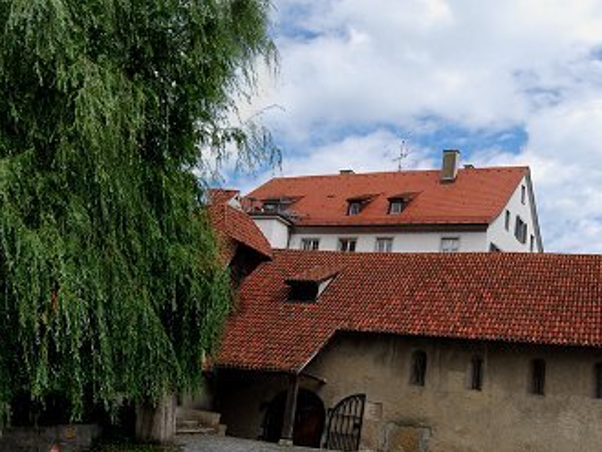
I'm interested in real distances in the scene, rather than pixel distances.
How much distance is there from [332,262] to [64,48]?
13.4 meters

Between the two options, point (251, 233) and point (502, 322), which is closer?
point (502, 322)

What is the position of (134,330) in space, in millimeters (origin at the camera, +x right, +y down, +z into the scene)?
(-2558, 1602, 15534)

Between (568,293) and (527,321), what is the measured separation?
1.41 meters

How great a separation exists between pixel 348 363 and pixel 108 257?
31.4 ft

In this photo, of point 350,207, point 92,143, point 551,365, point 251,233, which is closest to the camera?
point 92,143

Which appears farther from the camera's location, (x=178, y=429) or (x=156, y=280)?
(x=178, y=429)

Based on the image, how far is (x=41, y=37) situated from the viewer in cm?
1478

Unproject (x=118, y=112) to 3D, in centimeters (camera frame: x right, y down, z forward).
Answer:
(-272, -169, 1497)

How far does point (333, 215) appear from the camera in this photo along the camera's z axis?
4014 centimetres

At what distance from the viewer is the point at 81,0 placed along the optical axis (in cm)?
1529

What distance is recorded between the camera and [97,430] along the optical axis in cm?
1709

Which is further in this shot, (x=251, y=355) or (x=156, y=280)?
(x=251, y=355)

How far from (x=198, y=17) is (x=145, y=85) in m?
1.38

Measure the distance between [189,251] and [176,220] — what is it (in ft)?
1.81

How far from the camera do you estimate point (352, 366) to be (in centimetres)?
2355

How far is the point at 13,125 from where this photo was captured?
1544cm

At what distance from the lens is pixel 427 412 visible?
22.4m

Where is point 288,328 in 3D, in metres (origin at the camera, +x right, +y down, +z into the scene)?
(-0.31, 2.46, 24.26)

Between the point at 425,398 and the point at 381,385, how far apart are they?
1128 mm

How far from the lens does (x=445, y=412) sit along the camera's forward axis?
2215cm

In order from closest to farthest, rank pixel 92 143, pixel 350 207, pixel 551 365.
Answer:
pixel 92 143, pixel 551 365, pixel 350 207

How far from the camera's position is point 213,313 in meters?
16.9
